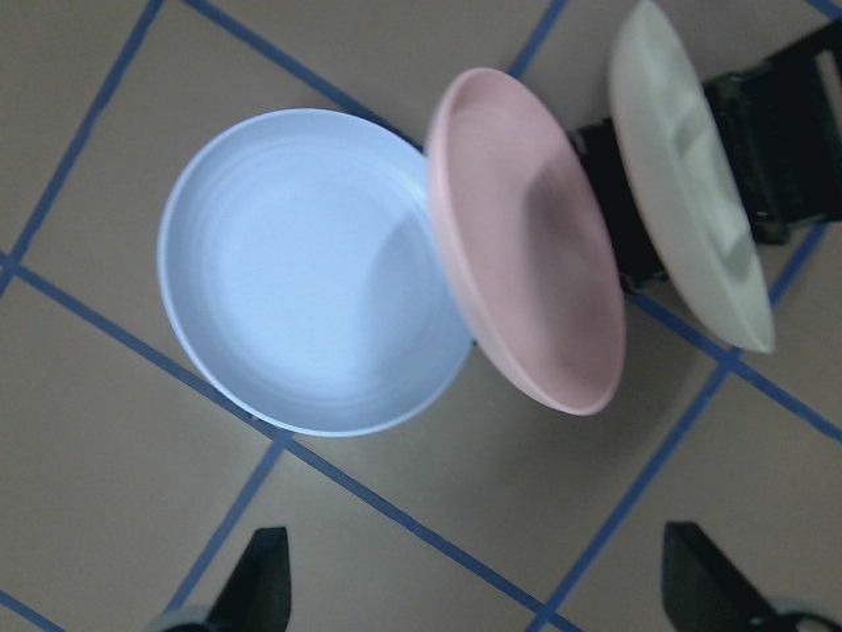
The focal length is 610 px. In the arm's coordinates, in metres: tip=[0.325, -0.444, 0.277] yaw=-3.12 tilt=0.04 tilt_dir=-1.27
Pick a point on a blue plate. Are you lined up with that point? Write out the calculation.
Blue plate: at (311, 269)
Going straight down, the gripper lands at: (450, 378)
Gap right in the image ~ -0.096 m
Gap up in the image ~ 0.075 m
Image right, in the arm's axes = (cos(yaw), sin(yaw)) = (cos(-3.12), sin(-3.12)) = (-1.000, -0.022)
Image up, in the arm's axes = (-sin(yaw), cos(yaw)) = (0.022, -1.000)
Move = gap right * image right + gap up * image up = -0.096 * (-1.000, -0.022) + 0.075 * (0.022, -1.000) = (0.098, -0.073) m
Goal = tip + move = (0.325, -0.444) + (0.098, -0.073) = (0.423, -0.517) m
Length of the move = sqrt(0.098**2 + (-0.073)**2) = 0.122 m
Lined up (within 0.02 m)? 0.122 >= 0.02, so no
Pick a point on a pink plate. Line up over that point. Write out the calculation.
Pink plate: at (528, 244)
Going straight down, the gripper lands at: (450, 378)
Gap right in the image ~ 0.050 m
Gap up in the image ~ 0.087 m
Image right, in the arm's axes = (cos(yaw), sin(yaw)) = (cos(-3.12), sin(-3.12)) = (-1.000, -0.022)
Image up, in the arm's axes = (-sin(yaw), cos(yaw)) = (0.022, -1.000)
Move = gap right * image right + gap up * image up = 0.050 * (-1.000, -0.022) + 0.087 * (0.022, -1.000) = (-0.048, -0.088) m
Goal = tip + move = (0.325, -0.444) + (-0.048, -0.088) = (0.277, -0.532) m
Length of the move = sqrt((-0.048)**2 + (-0.088)**2) = 0.100 m
Lined up already (within 0.02 m)? 0.100 >= 0.02, so no
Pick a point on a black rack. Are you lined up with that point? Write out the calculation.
Black rack: at (790, 145)
Going straight down, the gripper lands at: (450, 378)
Gap right in the image ~ 0.234 m
Gap up in the image ~ 0.151 m
Image right, in the arm's axes = (cos(yaw), sin(yaw)) = (cos(-3.12), sin(-3.12)) = (-1.000, -0.022)
Image up, in the arm's axes = (-sin(yaw), cos(yaw)) = (0.022, -1.000)
Move = gap right * image right + gap up * image up = 0.234 * (-1.000, -0.022) + 0.151 * (0.022, -1.000) = (-0.231, -0.156) m
Goal = tip + move = (0.325, -0.444) + (-0.231, -0.156) = (0.094, -0.600) m
Length of the move = sqrt((-0.231)**2 + (-0.156)**2) = 0.279 m
Lined up (within 0.02 m)? 0.279 >= 0.02, so no
